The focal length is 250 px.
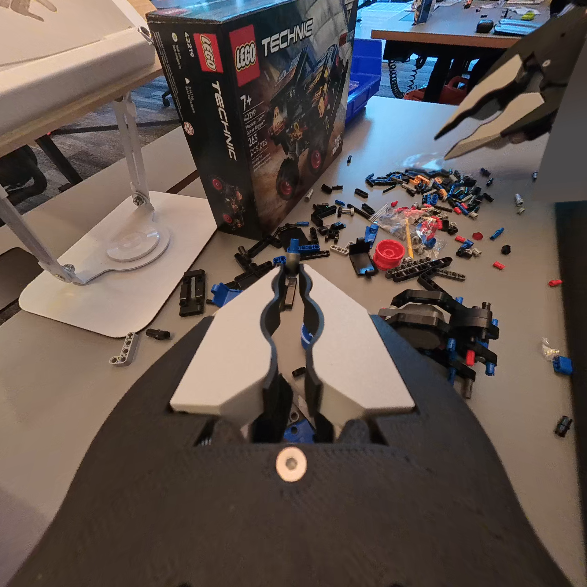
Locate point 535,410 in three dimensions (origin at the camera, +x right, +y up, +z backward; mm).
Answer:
(188, -91, -191)

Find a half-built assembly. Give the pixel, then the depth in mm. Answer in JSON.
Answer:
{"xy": [444, 330], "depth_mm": 172}

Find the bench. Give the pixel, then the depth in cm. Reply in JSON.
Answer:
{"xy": [79, 397], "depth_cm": 21.1}

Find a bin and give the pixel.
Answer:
(362, 82)

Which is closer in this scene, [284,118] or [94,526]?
[94,526]

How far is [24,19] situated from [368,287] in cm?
33.2

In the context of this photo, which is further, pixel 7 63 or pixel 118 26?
pixel 118 26

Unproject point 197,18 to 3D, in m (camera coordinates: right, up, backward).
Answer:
(-0.065, 0.186, -0.166)

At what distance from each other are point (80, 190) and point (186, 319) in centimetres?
34.4

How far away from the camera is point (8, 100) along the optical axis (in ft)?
0.47

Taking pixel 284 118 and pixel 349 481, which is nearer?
pixel 349 481

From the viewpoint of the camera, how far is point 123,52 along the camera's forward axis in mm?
194

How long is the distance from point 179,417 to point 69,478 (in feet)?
0.68

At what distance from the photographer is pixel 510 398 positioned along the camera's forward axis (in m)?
0.20

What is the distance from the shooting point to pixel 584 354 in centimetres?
20.2

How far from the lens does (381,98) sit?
0.58m

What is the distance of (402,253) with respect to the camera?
0.27m

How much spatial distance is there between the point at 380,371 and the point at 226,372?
0.05m

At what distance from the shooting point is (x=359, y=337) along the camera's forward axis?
84 millimetres

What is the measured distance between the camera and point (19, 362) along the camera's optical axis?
0.763ft
